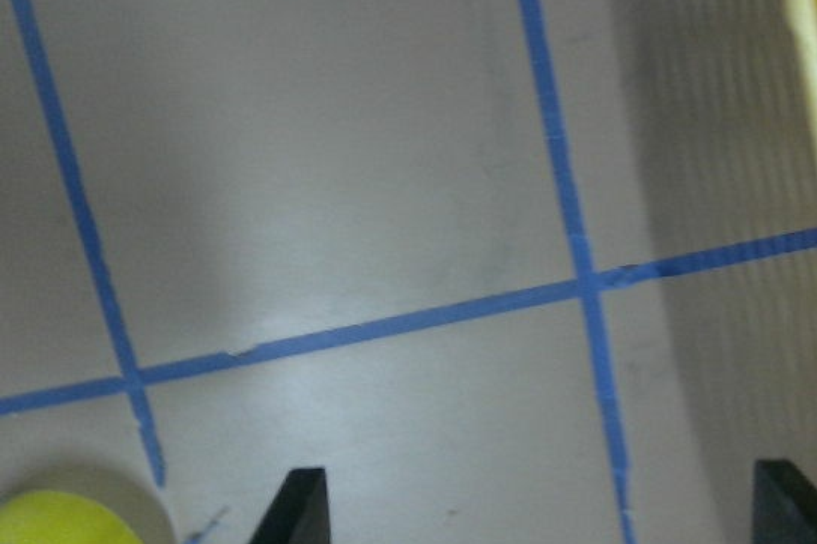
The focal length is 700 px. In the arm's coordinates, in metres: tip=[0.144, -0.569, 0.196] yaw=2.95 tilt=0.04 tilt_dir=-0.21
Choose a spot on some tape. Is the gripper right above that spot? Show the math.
Tape: at (62, 541)
Spot straight below the gripper: (525, 304)
Gap right in the image ≈ -0.233 m
Gap up in the image ≈ -0.112 m
Image right, in the arm's axes = (cos(yaw), sin(yaw)) = (cos(2.95), sin(2.95)) = (-0.982, 0.190)
Image up, in the arm's axes = (-sin(yaw), cos(yaw)) = (-0.190, -0.982)
Move = gap right × image right + gap up × image up = -0.233 × (-0.982, 0.190) + (-0.112) × (-0.190, -0.982) = (0.250, 0.066) m
New position = tip + move = (0.144, -0.569) + (0.250, 0.066) = (0.394, -0.503) m
Length of the move = √(0.250² + 0.066²) = 0.259 m
Lined up (within 0.02 m)? 0.259 ≥ 0.02, so no
